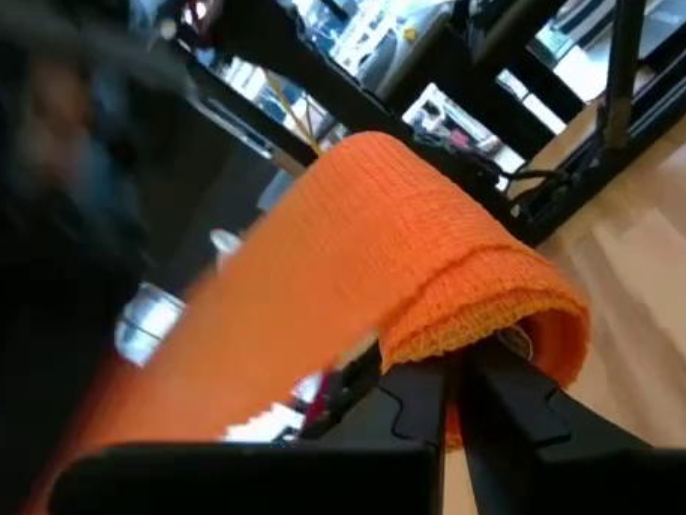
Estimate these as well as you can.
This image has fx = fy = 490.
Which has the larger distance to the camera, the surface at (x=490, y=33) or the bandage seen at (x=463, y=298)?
the surface at (x=490, y=33)
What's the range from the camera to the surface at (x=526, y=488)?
2.2 in
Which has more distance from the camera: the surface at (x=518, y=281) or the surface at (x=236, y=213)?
the surface at (x=236, y=213)
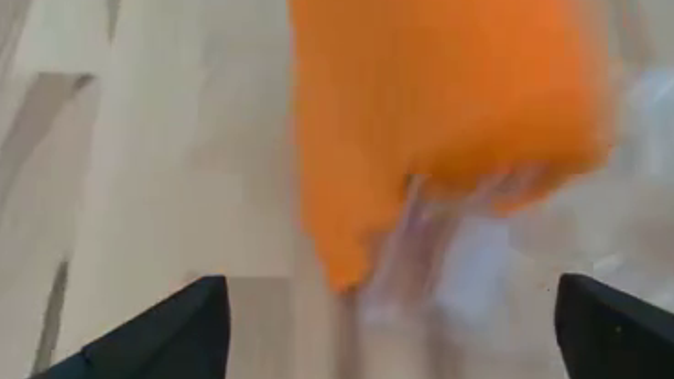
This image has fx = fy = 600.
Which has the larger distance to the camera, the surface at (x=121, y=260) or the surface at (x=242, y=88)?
the surface at (x=242, y=88)
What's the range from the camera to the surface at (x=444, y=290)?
9.4 in
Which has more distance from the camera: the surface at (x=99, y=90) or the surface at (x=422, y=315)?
the surface at (x=99, y=90)
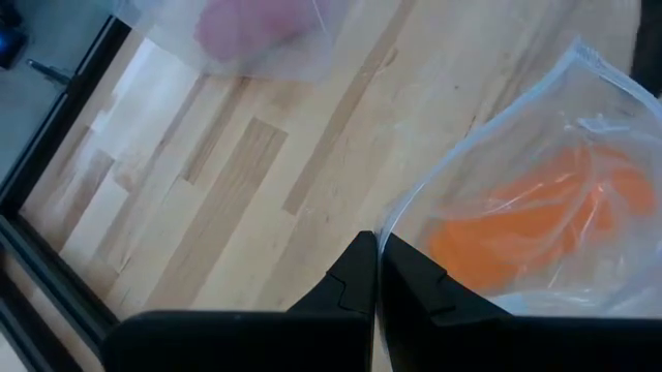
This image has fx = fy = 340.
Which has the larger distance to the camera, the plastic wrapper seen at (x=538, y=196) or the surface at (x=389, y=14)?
the surface at (x=389, y=14)
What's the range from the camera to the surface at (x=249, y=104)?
12.7 in
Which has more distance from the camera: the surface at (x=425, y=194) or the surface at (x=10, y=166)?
the surface at (x=10, y=166)
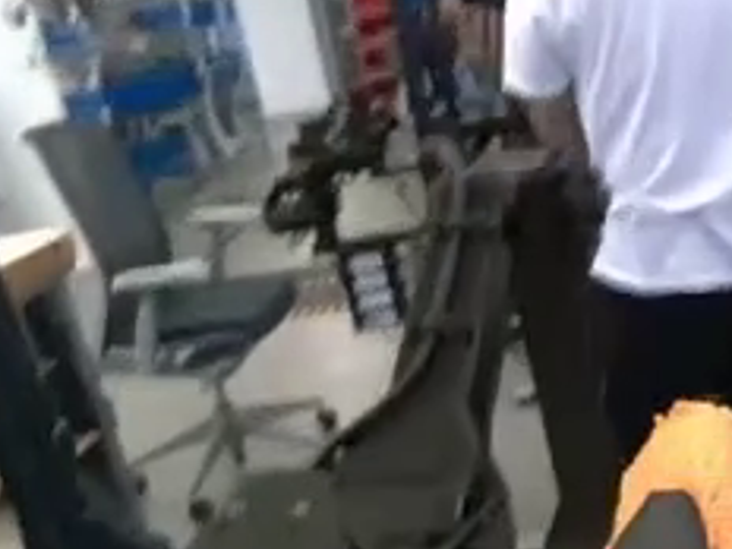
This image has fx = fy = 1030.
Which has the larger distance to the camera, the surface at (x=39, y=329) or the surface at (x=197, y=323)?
the surface at (x=197, y=323)
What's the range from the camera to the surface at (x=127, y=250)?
121.7 in
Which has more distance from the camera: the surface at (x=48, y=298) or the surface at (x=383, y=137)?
the surface at (x=383, y=137)
